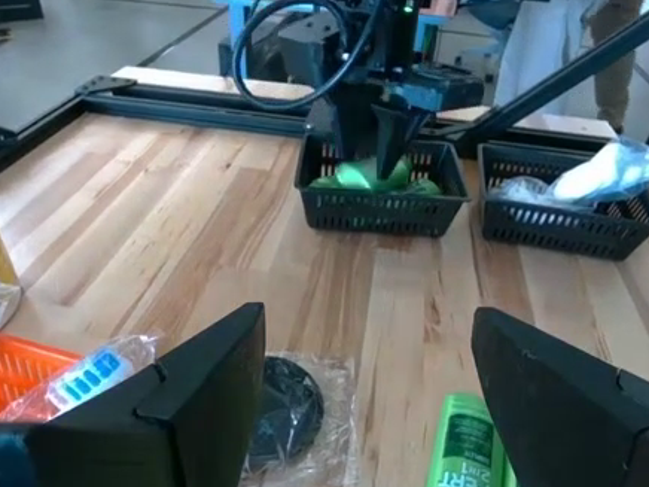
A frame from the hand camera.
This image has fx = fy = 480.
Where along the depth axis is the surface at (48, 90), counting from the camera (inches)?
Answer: 106.4 inches
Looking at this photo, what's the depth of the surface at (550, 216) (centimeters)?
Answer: 42.8 centimeters
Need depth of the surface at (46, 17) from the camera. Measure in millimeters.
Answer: 3885 millimeters
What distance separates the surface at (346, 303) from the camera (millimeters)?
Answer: 387 millimeters
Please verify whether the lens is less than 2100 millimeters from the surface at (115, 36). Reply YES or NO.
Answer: NO
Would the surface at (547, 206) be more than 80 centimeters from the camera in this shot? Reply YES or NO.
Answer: NO
